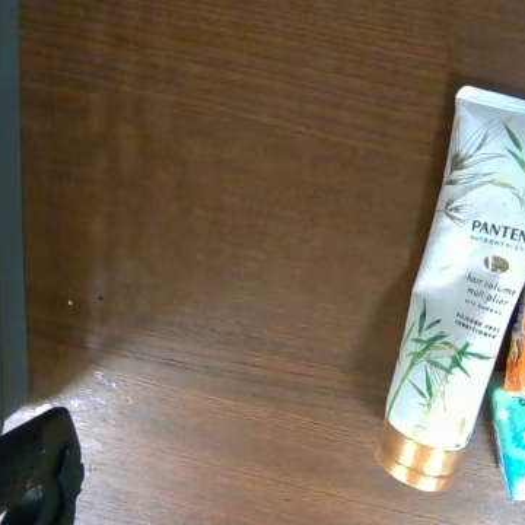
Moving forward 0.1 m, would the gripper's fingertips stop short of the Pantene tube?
yes
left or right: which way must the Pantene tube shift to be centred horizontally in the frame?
left
